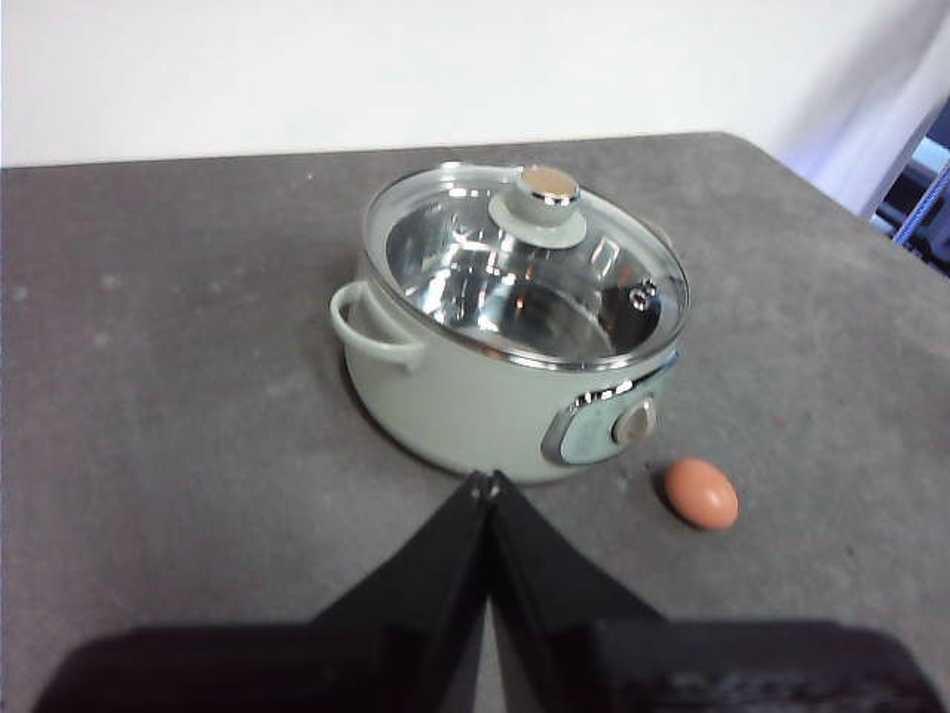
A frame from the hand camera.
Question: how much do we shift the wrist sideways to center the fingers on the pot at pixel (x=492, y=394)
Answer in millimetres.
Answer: Right: 4 millimeters

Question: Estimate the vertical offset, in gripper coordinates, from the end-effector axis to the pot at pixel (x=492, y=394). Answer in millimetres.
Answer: Down: 94 millimeters

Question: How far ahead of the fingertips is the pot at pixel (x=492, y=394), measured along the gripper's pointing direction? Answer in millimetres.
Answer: 264 millimeters

